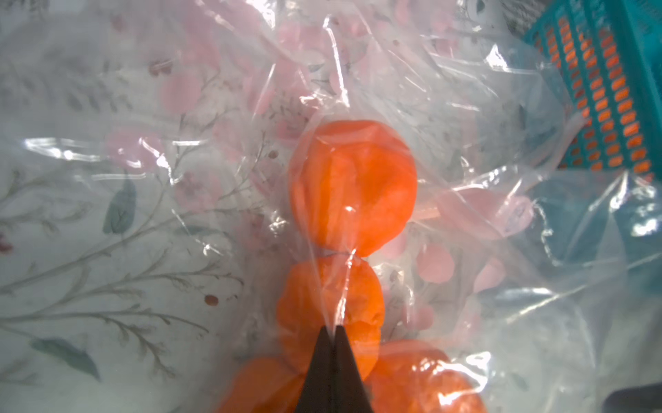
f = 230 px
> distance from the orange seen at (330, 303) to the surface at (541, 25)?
~385 mm
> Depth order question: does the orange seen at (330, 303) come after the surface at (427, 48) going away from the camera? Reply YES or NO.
NO
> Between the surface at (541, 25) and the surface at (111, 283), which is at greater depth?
The surface at (541, 25)
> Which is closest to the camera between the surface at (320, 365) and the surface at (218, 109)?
The surface at (320, 365)
